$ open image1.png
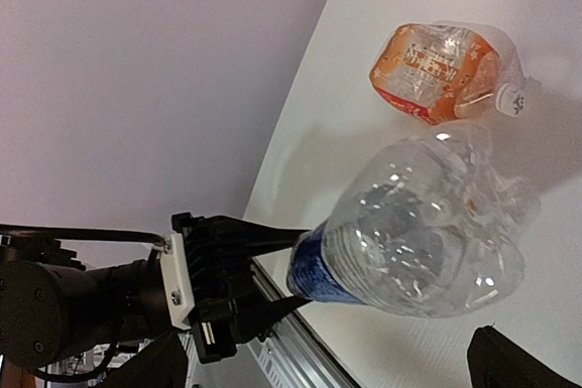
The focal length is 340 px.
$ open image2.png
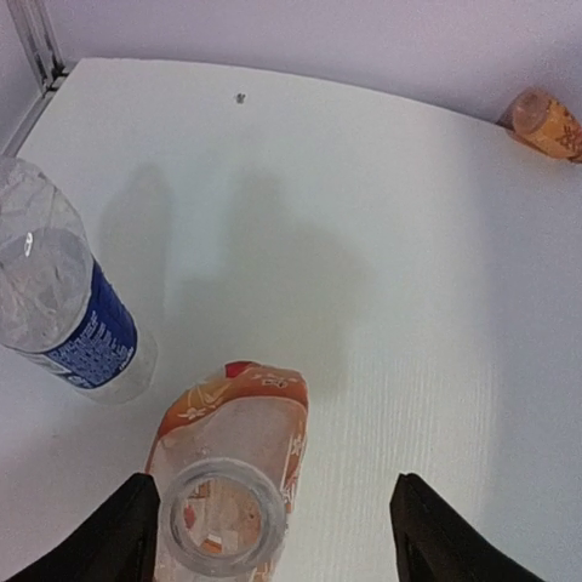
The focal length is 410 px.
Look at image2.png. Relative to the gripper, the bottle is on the left.
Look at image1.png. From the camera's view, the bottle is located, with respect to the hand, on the right.
